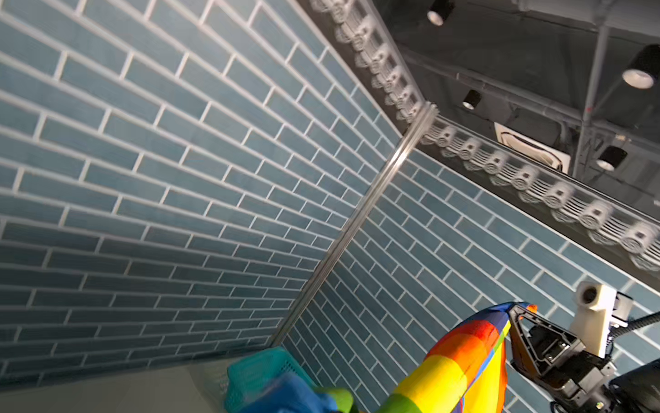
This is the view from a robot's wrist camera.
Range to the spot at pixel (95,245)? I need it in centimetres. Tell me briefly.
It's about 54.4 centimeters away.
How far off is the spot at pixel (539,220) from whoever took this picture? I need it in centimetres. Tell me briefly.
The spot at pixel (539,220) sits about 76.1 centimeters away.
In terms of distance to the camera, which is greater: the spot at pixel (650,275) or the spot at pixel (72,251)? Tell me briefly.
the spot at pixel (650,275)
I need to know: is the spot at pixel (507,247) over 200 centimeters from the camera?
no
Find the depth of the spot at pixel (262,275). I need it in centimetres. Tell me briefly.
Estimated at 88.7 centimeters.
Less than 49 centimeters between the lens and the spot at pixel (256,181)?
no
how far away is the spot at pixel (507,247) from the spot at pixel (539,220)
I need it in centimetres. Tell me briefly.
I'd say 9.3 centimeters.
